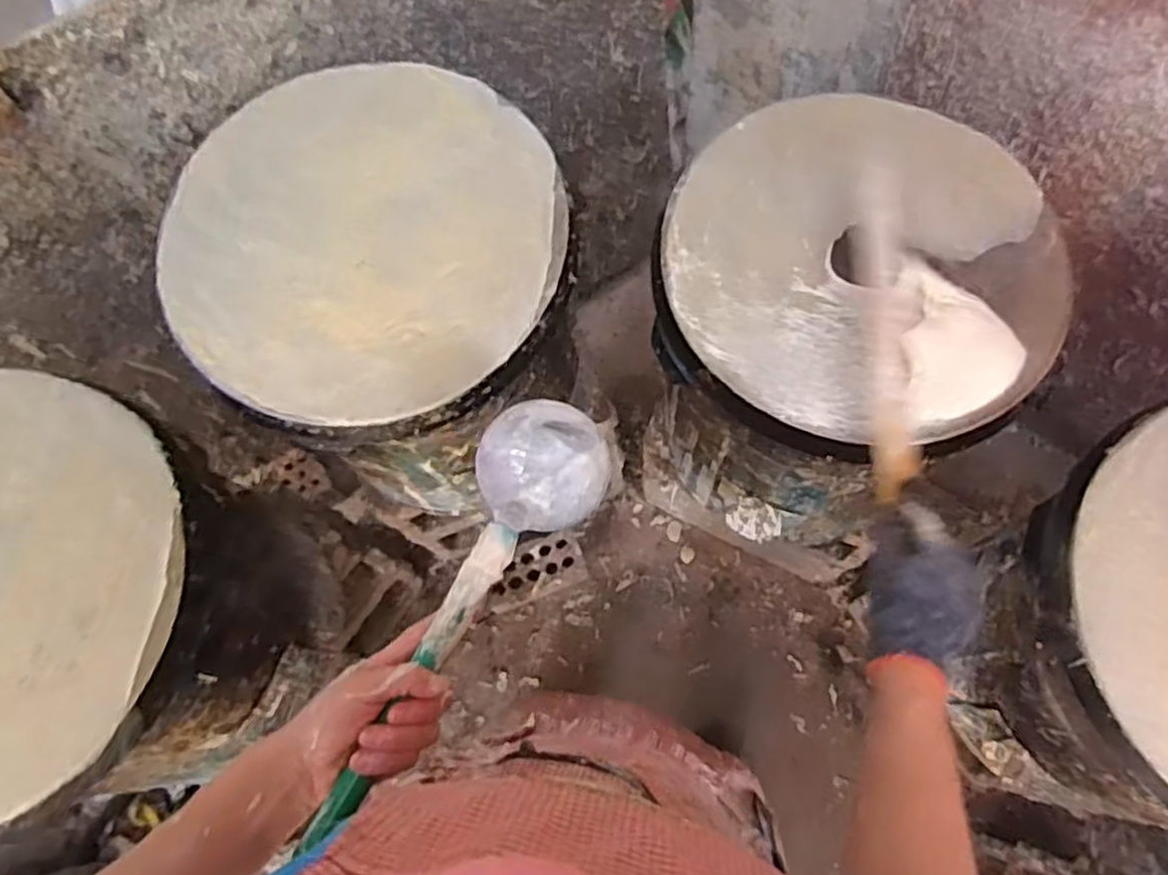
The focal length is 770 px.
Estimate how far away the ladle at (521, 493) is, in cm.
52.7
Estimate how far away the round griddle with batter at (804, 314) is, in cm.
72.3
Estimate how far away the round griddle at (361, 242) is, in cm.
74.4
